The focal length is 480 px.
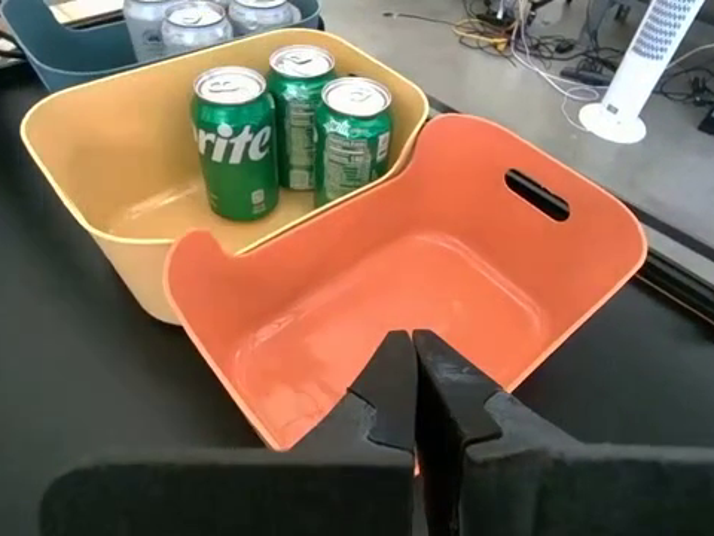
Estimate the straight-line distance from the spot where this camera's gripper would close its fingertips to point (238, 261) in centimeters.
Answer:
22.9

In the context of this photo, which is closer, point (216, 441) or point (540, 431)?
point (540, 431)

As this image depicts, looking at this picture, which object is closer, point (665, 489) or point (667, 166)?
point (665, 489)

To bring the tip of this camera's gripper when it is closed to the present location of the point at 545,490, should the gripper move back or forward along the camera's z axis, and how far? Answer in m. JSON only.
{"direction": "back", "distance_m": 0.066}

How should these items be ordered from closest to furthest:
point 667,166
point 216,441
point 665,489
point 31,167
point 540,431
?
point 665,489 → point 540,431 → point 216,441 → point 31,167 → point 667,166

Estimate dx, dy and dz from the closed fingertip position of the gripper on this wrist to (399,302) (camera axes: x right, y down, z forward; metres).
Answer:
(0.023, 0.009, 0.287)

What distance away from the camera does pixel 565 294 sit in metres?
0.364

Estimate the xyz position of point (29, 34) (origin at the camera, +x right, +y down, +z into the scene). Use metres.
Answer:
(-0.299, -0.212, 0.440)

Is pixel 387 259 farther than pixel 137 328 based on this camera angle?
Yes

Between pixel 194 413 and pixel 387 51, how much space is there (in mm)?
2413

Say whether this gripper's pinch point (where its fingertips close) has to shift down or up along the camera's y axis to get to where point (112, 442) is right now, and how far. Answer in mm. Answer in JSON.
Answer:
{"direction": "down", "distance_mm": 94}

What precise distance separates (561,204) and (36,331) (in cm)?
39.9

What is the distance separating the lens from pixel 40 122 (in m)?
0.337

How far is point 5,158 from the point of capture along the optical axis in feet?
1.585

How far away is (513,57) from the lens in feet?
8.054

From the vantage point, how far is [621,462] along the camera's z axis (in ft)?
0.115

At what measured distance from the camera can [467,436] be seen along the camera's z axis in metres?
0.063

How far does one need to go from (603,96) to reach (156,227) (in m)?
2.392

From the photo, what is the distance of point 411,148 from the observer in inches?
14.99

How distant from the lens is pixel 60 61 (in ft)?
1.564

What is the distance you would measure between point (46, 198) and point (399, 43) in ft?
7.745

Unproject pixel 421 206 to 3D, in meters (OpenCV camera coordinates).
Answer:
(0.057, -0.054, 0.425)

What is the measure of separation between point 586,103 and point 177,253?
2.377 m

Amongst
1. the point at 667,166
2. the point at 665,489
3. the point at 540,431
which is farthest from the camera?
the point at 667,166

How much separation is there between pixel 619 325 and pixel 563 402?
0.099m

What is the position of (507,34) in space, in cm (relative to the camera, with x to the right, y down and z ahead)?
(79.0, -121.8, 252.3)

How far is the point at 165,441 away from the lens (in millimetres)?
315
